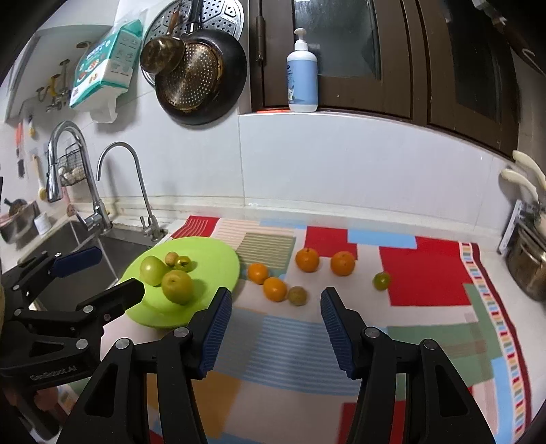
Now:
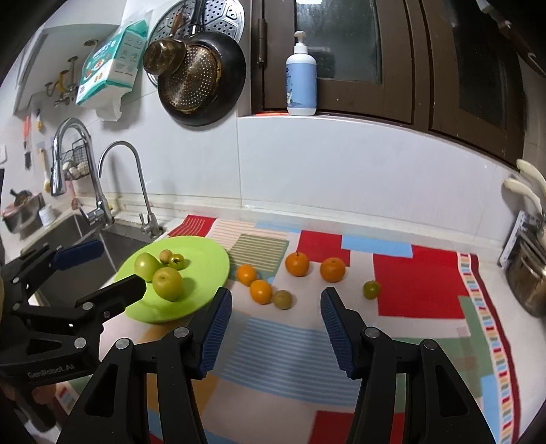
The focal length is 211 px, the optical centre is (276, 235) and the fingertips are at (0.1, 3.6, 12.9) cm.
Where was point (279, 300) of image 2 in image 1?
[294, 296]
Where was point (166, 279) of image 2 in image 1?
[176, 282]
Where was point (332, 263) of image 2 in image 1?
[343, 257]
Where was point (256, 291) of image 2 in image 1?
[270, 289]
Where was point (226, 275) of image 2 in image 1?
[237, 274]
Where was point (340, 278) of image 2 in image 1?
[350, 272]
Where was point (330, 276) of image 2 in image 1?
[340, 270]
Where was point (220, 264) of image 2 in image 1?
[230, 263]
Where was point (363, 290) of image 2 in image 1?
[373, 282]
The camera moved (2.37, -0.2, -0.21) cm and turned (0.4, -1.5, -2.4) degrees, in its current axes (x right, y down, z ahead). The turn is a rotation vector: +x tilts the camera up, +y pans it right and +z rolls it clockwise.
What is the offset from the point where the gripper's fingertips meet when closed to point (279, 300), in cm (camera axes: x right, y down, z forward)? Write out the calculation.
Same point in image 1: (294, 296)
Lens distortion: small
Corrected for the turn = (294, 296) rotated by (-0.4, 1.5, 2.4) degrees = (297, 299)
Disparity in x = 297 - 279 = 18 px
Pixels from centre = 297 - 276 = 21 px
Depth = (focal length * move right - pixels from centre * move ahead) / disparity = (211 * 2.37 - 21 * (-0.21)) / 18 = (500.07 - (-4.41)) / 18 = 504.48 / 18 = 28.0 cm
Right of the camera ~ 0.5 cm
Down from the camera ~ 8.9 cm
Offset = (right, down, depth) - fingertips = (0.5, 8.9, 28.0) - (0.1, 3.6, 12.9) = (0.4, 5.3, 15.1) cm
Would the fingertips close on that exact spot? no
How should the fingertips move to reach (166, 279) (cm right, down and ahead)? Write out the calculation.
Same point in image 1: (176, 282)
Lens distortion: too large to triangulate
Depth ~ 26.8 cm
Right of the camera ~ -15.7 cm
Down from the camera ~ 6.3 cm
Offset = (right, down, depth) - fingertips = (-15.7, 6.3, 26.8) - (0.1, 3.6, 12.9) = (-15.8, 2.7, 13.9) cm
Would the fingertips close on that exact spot? no
